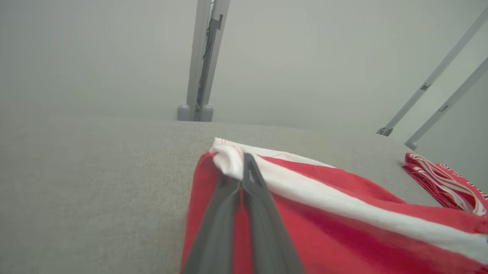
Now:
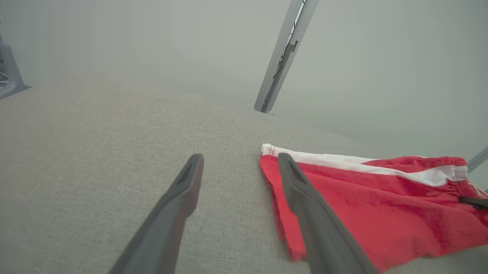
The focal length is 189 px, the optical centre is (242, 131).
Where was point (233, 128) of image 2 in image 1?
[152, 179]
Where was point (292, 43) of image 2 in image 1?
[216, 18]
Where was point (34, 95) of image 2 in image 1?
out of view
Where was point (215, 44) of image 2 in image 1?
[106, 26]
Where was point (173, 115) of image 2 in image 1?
[33, 191]
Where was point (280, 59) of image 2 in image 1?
[206, 37]
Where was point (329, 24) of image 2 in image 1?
out of view
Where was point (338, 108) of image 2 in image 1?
[280, 86]
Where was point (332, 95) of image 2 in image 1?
[273, 73]
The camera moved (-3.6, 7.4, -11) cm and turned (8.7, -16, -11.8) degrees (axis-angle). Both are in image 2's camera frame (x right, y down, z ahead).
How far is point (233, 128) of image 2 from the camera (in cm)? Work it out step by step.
Match in image 1: (152, 179)
Lens distortion: small
Corrected for the turn = (152, 179) rotated by (-8.7, 16, 11.8) degrees = (198, 191)
Shift in y = 191 − 128 = 63 px
Pixels from centre = 191 − 131 = 60 px
Depth = (focal length × move down − pixels from centre × move ahead) / shift = (189 × 7.4 − 60 × (-11)) / 63 = (1398.6 − (-660)) / 63 = 2058.6 / 63 = 32.7 cm
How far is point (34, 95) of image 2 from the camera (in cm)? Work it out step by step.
Match in image 1: out of view, so can't triangulate
Estimated depth ≈ 26.7 cm
